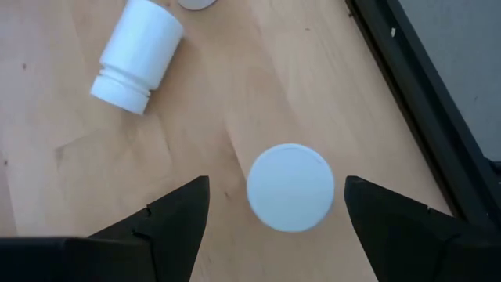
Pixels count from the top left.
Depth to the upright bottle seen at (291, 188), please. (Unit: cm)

10.0

